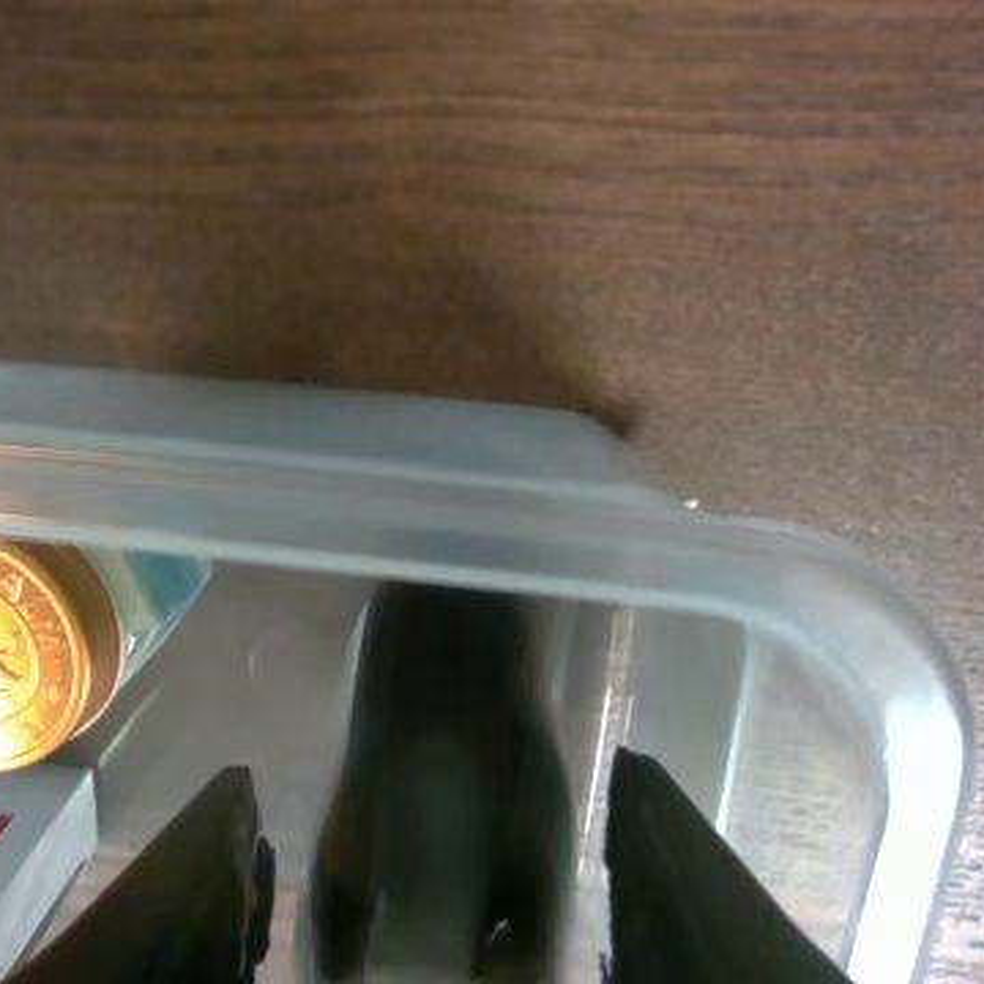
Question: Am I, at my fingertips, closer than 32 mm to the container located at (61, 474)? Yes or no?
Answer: No

